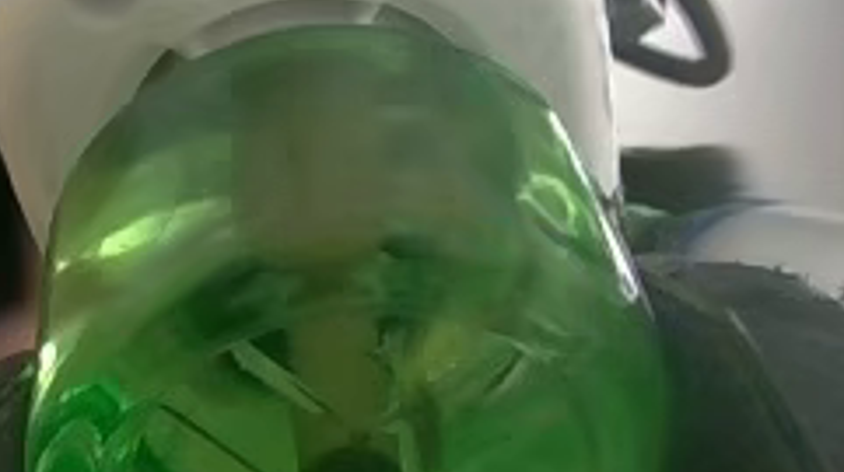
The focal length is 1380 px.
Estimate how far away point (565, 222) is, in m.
0.09
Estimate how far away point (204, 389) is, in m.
0.09
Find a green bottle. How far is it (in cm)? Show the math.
Position in the image: (351, 403)
Edges: (40, 356), (660, 356)
Span in the image = 660 - 40 = 620 px
Real span: about 3.9 cm
Distance = focal length * real span / span in the image = 1380 * 3.9 / 620 = 8.7 cm
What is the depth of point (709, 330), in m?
0.09
